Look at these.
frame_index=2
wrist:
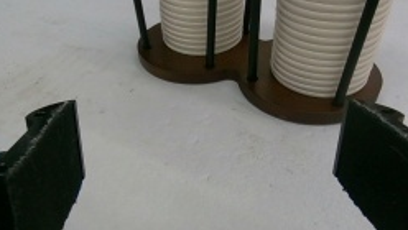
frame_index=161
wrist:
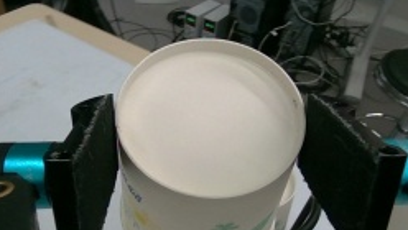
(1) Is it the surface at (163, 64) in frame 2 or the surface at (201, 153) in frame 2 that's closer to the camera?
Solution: surface at (201, 153) in frame 2
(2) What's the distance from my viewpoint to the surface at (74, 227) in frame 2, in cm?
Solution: 19.1
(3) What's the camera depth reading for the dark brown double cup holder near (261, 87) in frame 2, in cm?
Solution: 27.1
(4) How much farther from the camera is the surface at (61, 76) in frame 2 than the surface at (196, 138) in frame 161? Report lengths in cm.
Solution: 20.9
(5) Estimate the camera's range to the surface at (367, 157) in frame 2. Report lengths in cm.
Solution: 9.9
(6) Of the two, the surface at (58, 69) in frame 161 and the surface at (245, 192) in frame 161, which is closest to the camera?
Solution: surface at (245, 192) in frame 161
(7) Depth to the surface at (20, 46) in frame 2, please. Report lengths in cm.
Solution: 35.3
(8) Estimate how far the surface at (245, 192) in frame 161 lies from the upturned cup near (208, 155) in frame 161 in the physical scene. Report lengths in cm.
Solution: 1.5
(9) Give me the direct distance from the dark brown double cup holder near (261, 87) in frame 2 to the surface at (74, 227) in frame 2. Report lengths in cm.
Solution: 16.1
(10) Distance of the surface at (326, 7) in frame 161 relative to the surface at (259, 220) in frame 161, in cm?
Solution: 180.3
